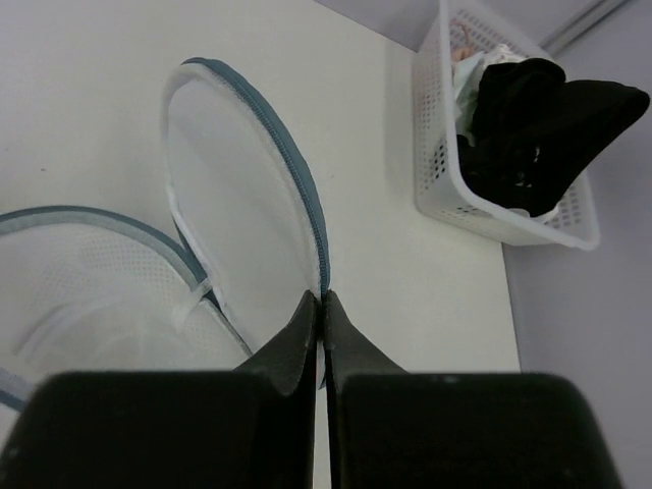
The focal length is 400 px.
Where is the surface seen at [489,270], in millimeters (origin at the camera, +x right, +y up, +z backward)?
(230, -35, -553)

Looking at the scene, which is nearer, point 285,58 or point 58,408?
point 58,408

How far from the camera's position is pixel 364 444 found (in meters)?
0.031

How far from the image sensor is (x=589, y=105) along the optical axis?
425 mm

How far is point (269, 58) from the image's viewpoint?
482 mm

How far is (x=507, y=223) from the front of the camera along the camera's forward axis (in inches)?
17.53

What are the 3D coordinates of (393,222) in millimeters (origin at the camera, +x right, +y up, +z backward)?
(86, 28, -493)

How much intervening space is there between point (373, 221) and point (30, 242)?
1.098 feet

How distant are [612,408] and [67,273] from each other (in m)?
0.598

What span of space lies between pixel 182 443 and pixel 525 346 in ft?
2.047

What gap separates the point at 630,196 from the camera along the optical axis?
1.666 feet

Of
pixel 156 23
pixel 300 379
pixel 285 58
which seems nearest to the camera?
pixel 300 379

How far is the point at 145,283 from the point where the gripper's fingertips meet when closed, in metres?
0.219

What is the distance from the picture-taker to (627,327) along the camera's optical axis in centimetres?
47.9

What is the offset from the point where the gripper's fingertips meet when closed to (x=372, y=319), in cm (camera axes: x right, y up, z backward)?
(5.4, -5.9, -28.3)

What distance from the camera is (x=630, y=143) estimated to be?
0.521 meters

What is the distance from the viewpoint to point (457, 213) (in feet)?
1.592

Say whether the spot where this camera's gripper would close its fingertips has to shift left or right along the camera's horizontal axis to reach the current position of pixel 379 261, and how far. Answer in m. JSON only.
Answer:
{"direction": "right", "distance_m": 0.066}

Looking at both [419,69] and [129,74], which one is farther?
[419,69]

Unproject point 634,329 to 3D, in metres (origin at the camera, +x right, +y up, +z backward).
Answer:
(0.372, -0.101, -0.472)

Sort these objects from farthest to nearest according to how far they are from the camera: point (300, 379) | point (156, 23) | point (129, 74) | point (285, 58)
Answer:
point (285, 58) → point (156, 23) → point (129, 74) → point (300, 379)

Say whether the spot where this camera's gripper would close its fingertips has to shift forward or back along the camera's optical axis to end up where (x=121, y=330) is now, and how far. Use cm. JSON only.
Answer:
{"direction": "forward", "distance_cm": 15.5}

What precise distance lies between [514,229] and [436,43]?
268 millimetres

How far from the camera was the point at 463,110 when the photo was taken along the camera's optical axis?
1.665 feet

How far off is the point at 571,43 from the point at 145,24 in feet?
2.027

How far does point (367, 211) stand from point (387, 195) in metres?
0.044

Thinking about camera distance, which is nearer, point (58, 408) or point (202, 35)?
point (58, 408)
